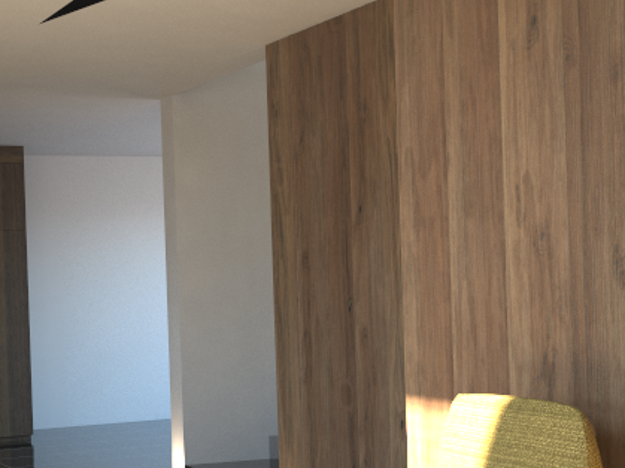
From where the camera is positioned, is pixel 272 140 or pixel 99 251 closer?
pixel 272 140

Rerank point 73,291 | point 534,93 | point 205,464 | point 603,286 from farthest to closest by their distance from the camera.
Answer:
point 73,291, point 205,464, point 534,93, point 603,286

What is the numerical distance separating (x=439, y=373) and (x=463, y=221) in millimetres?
504

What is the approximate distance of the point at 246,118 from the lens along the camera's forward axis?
9.25 m

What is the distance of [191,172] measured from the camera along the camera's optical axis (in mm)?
9108

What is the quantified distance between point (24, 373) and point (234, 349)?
11.4 feet

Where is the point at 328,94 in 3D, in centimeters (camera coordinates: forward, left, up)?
(660, -8, 69)

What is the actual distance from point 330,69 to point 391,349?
4.78 ft

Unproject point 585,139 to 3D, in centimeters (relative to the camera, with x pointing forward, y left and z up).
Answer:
(357, -72, 25)

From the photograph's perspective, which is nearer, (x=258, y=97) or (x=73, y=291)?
(x=258, y=97)

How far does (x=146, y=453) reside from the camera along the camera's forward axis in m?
10.8

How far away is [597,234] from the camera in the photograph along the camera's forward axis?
3528 mm

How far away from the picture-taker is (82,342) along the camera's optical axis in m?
13.1

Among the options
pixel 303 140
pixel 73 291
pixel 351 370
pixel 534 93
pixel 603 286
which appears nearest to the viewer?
pixel 603 286

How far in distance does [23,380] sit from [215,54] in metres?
5.42

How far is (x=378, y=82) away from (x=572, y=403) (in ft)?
9.24

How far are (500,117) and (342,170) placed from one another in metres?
2.60

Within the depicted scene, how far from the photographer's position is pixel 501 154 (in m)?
3.91

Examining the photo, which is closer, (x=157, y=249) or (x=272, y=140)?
(x=272, y=140)

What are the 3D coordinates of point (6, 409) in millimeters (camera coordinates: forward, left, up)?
(11819, 2770, -1587)

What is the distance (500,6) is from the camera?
3907mm

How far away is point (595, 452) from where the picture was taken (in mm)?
3231

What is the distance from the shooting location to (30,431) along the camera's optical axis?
11.9 meters
